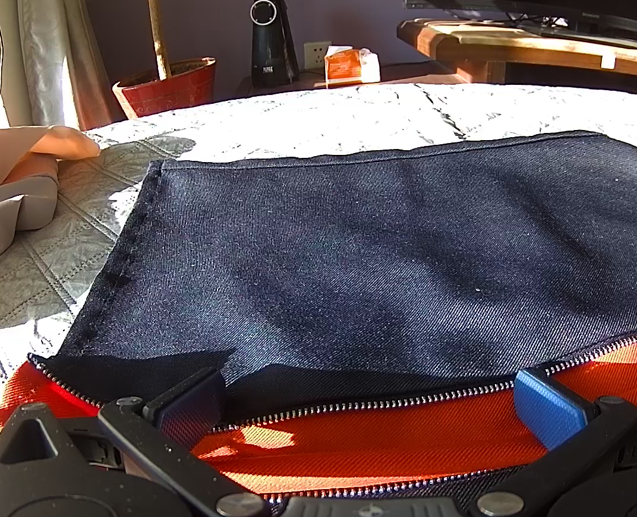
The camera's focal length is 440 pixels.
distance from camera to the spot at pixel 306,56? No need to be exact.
~1.18m
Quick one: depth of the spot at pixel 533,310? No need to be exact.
~0.16m
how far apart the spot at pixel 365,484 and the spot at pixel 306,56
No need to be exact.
~1.25m
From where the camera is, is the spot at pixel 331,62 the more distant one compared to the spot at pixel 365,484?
yes
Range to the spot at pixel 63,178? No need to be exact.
~0.37m
